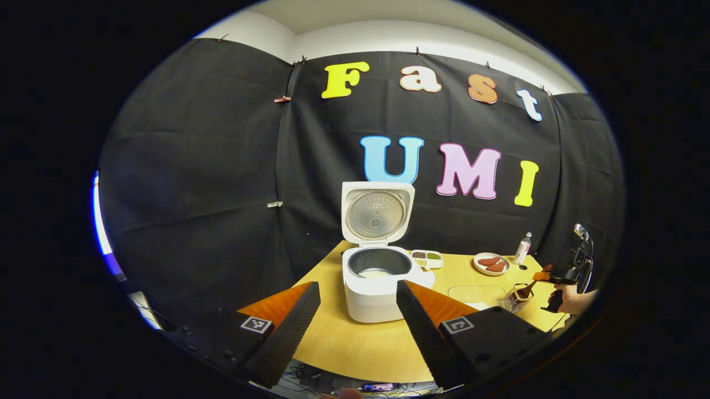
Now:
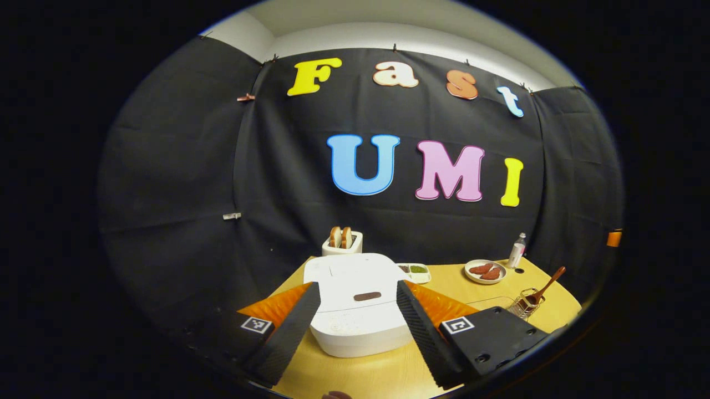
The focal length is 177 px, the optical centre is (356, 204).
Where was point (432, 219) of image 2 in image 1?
[450, 212]
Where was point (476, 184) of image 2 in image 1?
[492, 183]
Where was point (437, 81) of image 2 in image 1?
[459, 85]
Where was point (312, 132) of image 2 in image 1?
[346, 133]
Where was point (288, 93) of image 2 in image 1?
[322, 96]
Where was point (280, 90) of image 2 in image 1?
[314, 91]
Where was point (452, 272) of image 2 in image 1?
[463, 262]
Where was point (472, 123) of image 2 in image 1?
[491, 127]
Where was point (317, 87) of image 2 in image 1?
[349, 91]
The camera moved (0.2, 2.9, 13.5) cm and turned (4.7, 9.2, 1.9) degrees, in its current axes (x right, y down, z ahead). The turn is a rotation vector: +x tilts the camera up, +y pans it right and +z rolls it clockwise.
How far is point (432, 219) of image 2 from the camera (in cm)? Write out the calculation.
Match in image 1: (450, 212)
Lens distortion: too large to triangulate
Depth by eye: about 76.5 cm
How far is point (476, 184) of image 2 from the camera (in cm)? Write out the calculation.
Match in image 1: (492, 183)
Lens distortion: too large to triangulate
Depth by eye: about 68.2 cm
